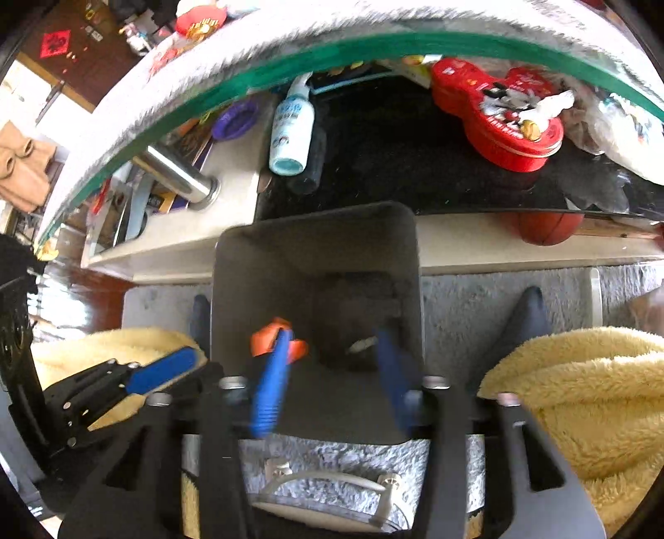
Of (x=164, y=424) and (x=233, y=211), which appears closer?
(x=164, y=424)

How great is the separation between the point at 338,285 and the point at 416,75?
0.26 meters

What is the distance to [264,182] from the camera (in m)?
0.27

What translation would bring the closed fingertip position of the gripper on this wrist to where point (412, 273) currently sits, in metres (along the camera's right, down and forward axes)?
(0.059, -0.036, 0.053)

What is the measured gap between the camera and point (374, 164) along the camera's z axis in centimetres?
23.7

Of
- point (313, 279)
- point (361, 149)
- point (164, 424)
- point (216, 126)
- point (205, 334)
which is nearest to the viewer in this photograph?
point (164, 424)

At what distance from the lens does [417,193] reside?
0.716 feet

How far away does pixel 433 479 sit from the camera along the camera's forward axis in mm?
41

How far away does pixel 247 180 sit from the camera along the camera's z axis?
0.27 metres

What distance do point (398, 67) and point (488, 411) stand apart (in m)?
0.33

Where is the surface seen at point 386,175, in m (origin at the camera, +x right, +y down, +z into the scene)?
(0.054, -0.095, 0.231)

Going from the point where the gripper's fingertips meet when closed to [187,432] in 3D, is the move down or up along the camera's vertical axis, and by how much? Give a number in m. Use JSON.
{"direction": "down", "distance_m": 0.018}

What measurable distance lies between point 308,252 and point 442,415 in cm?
17.1

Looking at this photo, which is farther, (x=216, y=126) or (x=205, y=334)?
(x=205, y=334)

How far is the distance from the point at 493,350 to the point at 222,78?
0.45 metres

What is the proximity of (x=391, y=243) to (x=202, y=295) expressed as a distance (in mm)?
483

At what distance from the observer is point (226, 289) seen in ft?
0.76

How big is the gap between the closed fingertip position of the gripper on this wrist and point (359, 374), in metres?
0.07

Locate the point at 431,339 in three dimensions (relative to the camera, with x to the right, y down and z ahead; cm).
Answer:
(16.1, 10.7, 37.9)

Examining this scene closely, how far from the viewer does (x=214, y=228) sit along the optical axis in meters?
0.27

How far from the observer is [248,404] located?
0.245ft

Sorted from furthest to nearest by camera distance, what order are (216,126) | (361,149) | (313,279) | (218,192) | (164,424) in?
1. (216,126)
2. (218,192)
3. (361,149)
4. (313,279)
5. (164,424)

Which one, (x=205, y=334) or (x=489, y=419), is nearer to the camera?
(x=489, y=419)

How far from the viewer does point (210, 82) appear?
0.242ft

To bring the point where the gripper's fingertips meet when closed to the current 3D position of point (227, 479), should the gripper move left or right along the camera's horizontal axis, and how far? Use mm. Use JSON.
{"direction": "left", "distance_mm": 25}

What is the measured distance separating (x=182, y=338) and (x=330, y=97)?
0.43m

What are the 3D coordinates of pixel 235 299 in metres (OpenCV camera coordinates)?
(-0.089, 0.025, 0.227)
